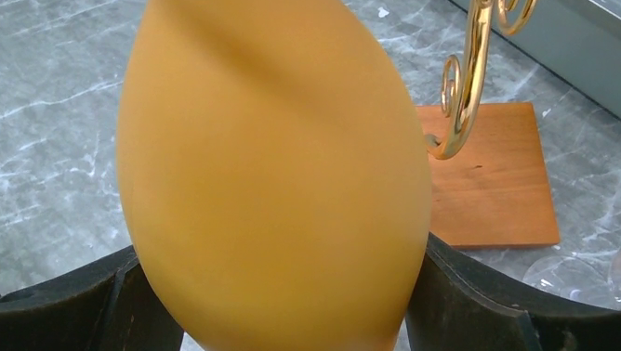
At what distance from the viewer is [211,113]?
0.225ft

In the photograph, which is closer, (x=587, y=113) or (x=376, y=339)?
(x=376, y=339)

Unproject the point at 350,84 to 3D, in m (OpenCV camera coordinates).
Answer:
(0.007, -0.016, 0.073)

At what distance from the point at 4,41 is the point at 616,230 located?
2.021ft

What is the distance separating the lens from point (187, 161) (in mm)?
72

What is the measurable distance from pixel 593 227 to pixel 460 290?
1.018ft

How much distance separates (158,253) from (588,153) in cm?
37.4

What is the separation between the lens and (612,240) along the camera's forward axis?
1.035ft

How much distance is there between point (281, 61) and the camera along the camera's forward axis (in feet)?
0.219

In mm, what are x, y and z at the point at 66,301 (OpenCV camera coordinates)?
(-43, 22, 70)

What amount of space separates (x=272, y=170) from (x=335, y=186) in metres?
0.012

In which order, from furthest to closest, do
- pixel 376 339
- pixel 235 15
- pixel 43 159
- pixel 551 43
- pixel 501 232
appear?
pixel 43 159 > pixel 551 43 > pixel 501 232 > pixel 376 339 > pixel 235 15

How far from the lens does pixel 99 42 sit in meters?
0.420

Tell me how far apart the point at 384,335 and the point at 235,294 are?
0.042 m

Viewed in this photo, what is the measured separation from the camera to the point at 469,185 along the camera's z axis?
1.047 ft

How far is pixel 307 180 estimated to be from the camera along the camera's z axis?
0.073 metres

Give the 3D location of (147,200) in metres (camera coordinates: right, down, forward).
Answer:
(-0.031, 0.005, 0.077)

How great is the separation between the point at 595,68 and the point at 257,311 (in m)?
0.350

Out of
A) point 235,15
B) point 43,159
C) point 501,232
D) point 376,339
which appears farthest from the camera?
point 43,159

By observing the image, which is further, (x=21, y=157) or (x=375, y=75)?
(x=21, y=157)

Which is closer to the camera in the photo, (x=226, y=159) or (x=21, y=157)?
(x=226, y=159)

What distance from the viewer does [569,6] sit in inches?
11.17

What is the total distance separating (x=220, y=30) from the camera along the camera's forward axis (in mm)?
64
